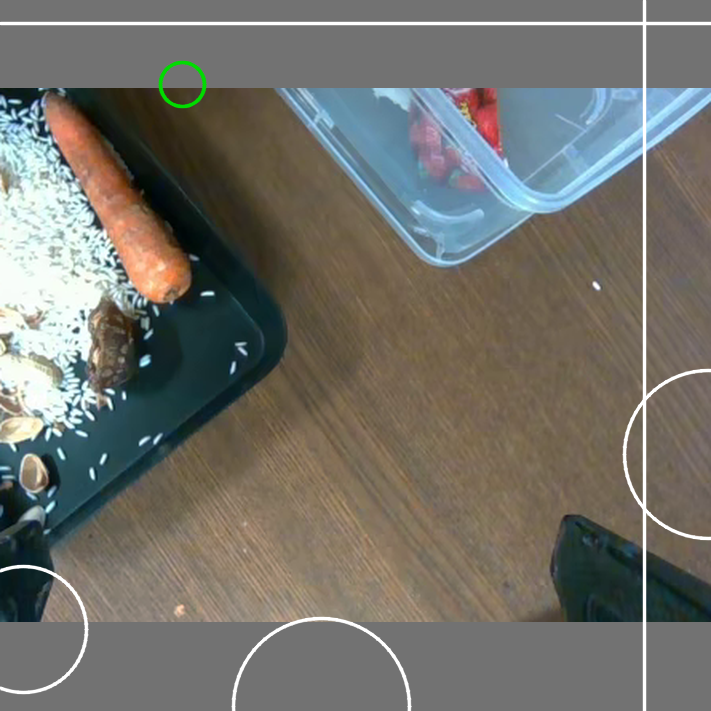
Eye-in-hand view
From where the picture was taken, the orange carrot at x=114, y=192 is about 25 cm away.
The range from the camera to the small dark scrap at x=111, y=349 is 25 cm.
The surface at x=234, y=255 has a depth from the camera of 26 cm.
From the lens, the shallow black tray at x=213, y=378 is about 27 cm away.
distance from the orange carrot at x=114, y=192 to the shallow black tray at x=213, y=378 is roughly 11 cm
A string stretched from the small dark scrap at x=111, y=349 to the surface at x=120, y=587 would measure 12 cm.
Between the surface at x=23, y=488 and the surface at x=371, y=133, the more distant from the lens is the surface at x=371, y=133.
